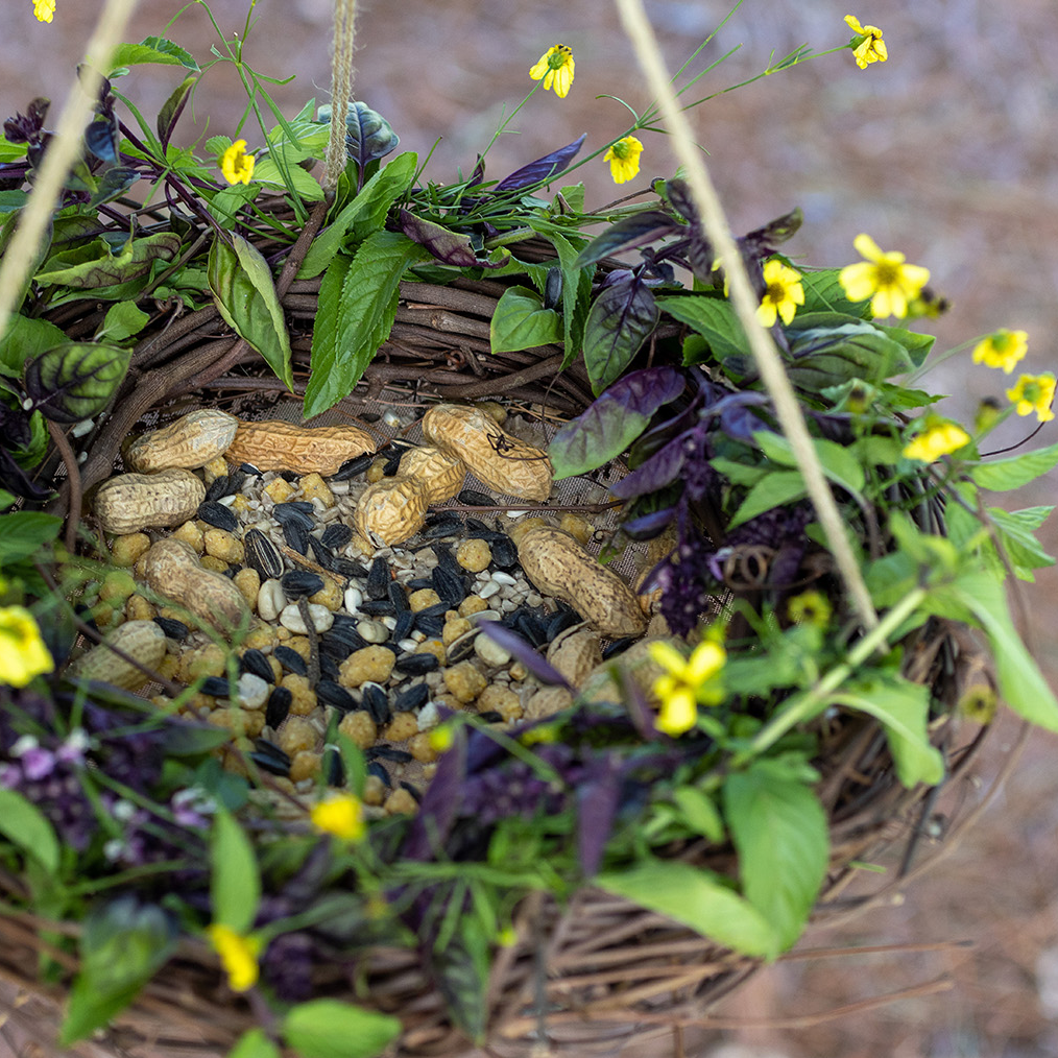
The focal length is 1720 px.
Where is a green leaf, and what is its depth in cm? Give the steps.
Location: (356, 317)
Endpoints: (311, 415), (393, 233)
Size in the image = sqrt((393 - 311)^2 + (415 - 233)^2) = 200 px
Actual size ≈ 6.2 cm
Distance = focal length * actual size / size in the image = 1720 * 6.2 / 200 = 53.3 cm
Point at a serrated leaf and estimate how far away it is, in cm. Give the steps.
Location: (777, 846)
Endpoints: (762, 765), (795, 942)
Size in the image = sqrt((795 - 762)^2 + (942 - 765)^2) = 180 px
Actual size ≈ 4.4 cm
Distance = focal length * actual size / size in the image = 1720 * 4.4 / 180 = 42.0 cm
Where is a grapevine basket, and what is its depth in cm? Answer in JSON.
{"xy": [549, 937], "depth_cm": 41.9}
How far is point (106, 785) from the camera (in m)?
0.440
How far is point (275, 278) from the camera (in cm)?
54.5
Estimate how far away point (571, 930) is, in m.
0.422
